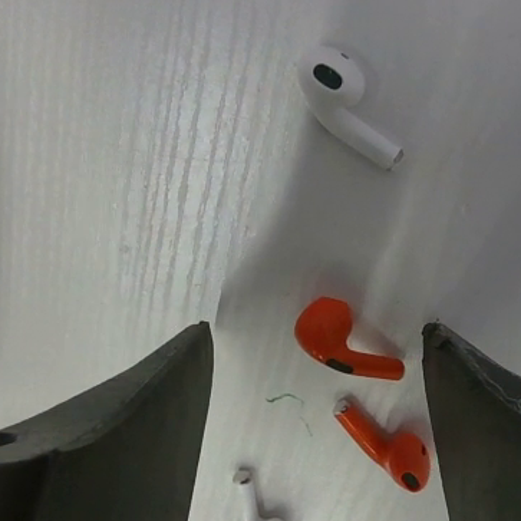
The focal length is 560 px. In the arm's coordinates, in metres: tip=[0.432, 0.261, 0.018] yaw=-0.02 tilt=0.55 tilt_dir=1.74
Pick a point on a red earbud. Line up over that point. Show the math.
Red earbud: at (326, 323)
Going straight down, the gripper lands at: (317, 334)
Error right in the image ≈ 0.003 m
Error up in the image ≈ 0.004 m
Image right, in the arm's axes = (cos(yaw), sin(yaw)) = (cos(-0.02), sin(-0.02)) = (1.000, -0.020)
Image up, in the arm's axes = (-sin(yaw), cos(yaw)) = (0.020, 1.000)
Move = error right × image right + error up × image up = 0.003 × (1.000, -0.020) + 0.004 × (0.020, 1.000) = (0.003, 0.004) m
Goal = tip + move = (0.432, 0.261) + (0.003, 0.004) = (0.435, 0.265) m
Distance to move = √(0.003² + 0.004²) = 0.005 m
Lined up to begin with (within 0.02 m)? 0.005 < 0.02, so yes
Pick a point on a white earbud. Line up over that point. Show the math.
White earbud: at (332, 79)
Going straight down, the gripper lands at: (317, 334)
Error right in the image ≈ 0.005 m
Error up in the image ≈ 0.065 m
Image right, in the arm's axes = (cos(yaw), sin(yaw)) = (cos(-0.02), sin(-0.02)) = (1.000, -0.020)
Image up, in the arm's axes = (-sin(yaw), cos(yaw)) = (0.020, 1.000)
Move = error right × image right + error up × image up = 0.005 × (1.000, -0.020) + 0.065 × (0.020, 1.000) = (0.006, 0.065) m
Goal = tip + move = (0.432, 0.261) + (0.006, 0.065) = (0.438, 0.326) m
Distance to move = √(0.006² + 0.065²) = 0.065 m
Lined up to begin with (within 0.02 m)? 0.065 ≥ 0.02, so no
